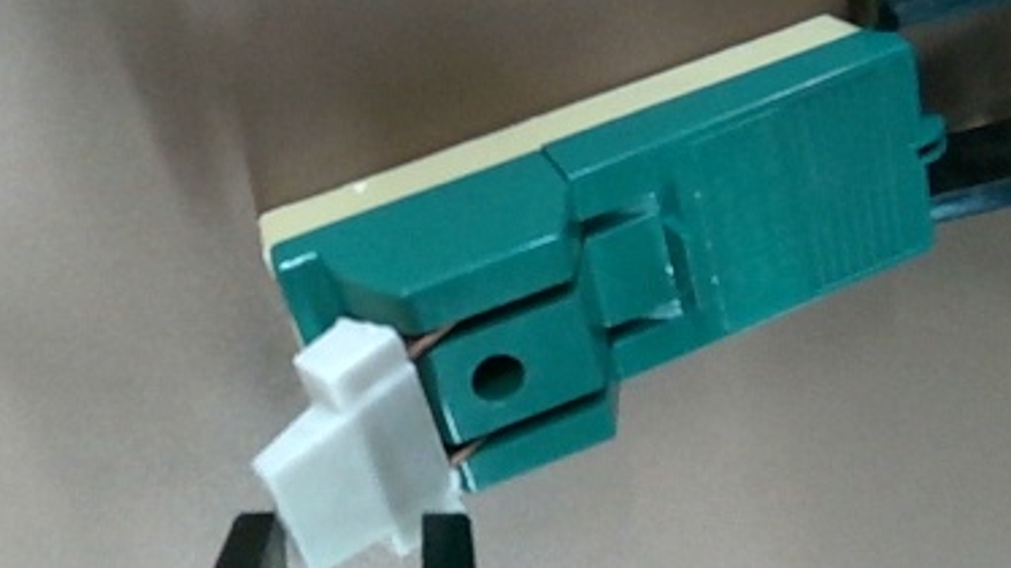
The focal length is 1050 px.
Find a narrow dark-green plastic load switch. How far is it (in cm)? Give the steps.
Location: (612, 233)
Opposite edges: (575, 106), (666, 361)
Apparent span = √((666 − 575)² + (361 − 106)²) = 271 px
True span ≈ 4.9 cm
Distance from the camera = focal length × true span / apparent span = 1050 × 4.9 / 271 = 19.0 cm
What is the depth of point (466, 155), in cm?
19.4
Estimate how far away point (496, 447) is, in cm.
17.3
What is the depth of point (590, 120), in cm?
19.1
